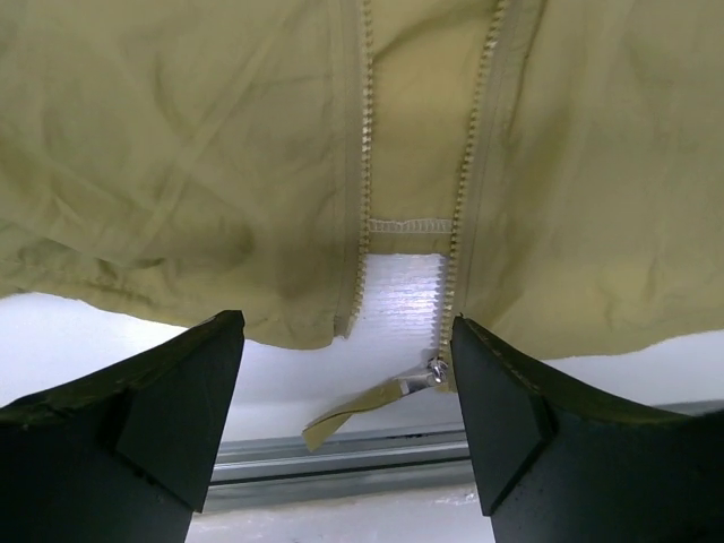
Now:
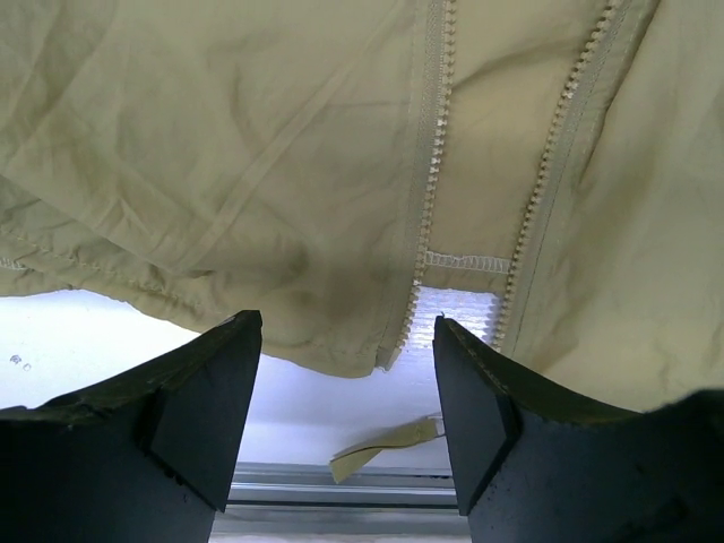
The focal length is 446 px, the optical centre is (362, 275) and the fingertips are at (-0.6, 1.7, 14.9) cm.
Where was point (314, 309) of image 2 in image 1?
[267, 287]
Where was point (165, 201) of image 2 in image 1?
[102, 195]
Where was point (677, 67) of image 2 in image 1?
[583, 17]
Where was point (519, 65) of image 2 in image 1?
[437, 28]
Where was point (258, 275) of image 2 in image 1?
[207, 259]
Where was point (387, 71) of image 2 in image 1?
[306, 46]
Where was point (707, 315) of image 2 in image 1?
[642, 253]
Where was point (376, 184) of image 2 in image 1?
[310, 159]
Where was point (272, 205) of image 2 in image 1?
[210, 188]
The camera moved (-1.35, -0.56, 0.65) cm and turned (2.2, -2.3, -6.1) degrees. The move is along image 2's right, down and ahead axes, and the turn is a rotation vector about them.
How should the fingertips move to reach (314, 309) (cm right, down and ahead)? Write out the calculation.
In image 1: (267, 287)
Lens distortion: small
With the camera's turn undone = (267, 287) rotated by (-2.2, 2.3, 6.1) degrees = (284, 295)
Parallax in x = 284 - 314 = -30 px
Pixels from centre = 284 - 362 = -78 px
Depth = (focal length * move right - pixels from centre * move ahead) / parallax = (446 * (-1.35) - (-78) * 0.65) / (-30) = (-602.1 - (-50.7)) / (-30) = -551.4 / (-30) = 18.4 cm
Right of the camera = (x - centre x) * depth / focal length = (314 - 362) * 18.4 / 446 = -2.0 cm
Down from the camera = (y - centre y) * depth / focal length = (309 - 275) * 18.4 / 446 = 1.4 cm
Offset = (right, down, depth) - fingertips = (-2.0, 1.4, 18.4) - (-0.6, 1.7, 14.9) = (-1.4, -0.3, 3.5) cm
Would the fingertips close on that exact spot? no
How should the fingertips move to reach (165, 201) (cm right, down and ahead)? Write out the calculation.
In image 1: (102, 195)
Lens distortion: small
With the camera's turn undone = (102, 195) rotated by (-2.2, 2.3, 6.1) degrees = (136, 189)
Parallax in x = 136 - 165 = -29 px
Pixels from centre = 136 - 362 = -226 px
Depth = (focal length * move right - pixels from centre * move ahead) / parallax = (446 * (-1.35) - (-226) * 0.65) / (-29) = (-602.1 - (-146.9)) / (-29) = -455.2 / (-29) = 15.7 cm
Right of the camera = (x - centre x) * depth / focal length = (165 - 362) * 15.7 / 446 = -6.9 cm
Down from the camera = (y - centre y) * depth / focal length = (201 - 275) * 15.7 / 446 = -2.6 cm
Offset = (right, down, depth) - fingertips = (-6.9, -2.6, 15.7) - (-0.6, 1.7, 14.9) = (-6.3, -4.3, 0.8) cm
Would the fingertips close on that exact spot? no
